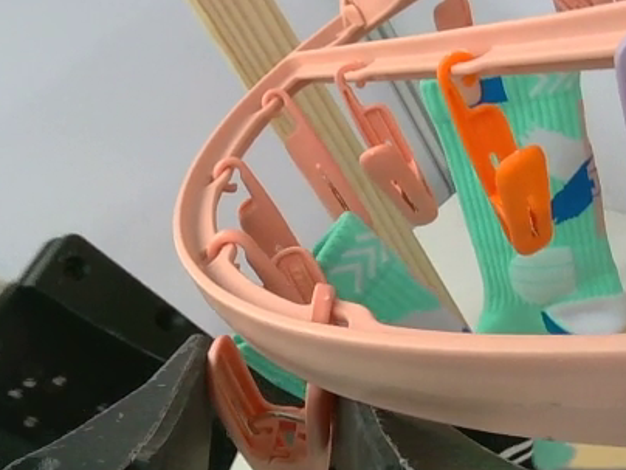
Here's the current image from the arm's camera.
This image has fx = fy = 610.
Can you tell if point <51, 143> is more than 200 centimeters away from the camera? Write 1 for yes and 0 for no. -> 0
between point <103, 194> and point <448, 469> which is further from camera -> Point <103, 194>.
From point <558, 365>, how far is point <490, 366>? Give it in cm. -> I get 0.9 centimeters.
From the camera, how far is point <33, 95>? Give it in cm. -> Point <33, 95> sits about 69.6 centimeters away.
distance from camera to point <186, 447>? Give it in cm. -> 8.0 centimeters.
